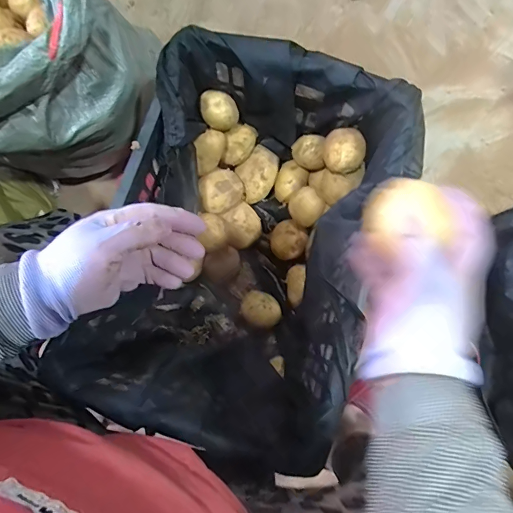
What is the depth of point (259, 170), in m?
0.694
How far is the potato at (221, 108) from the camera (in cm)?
61.6
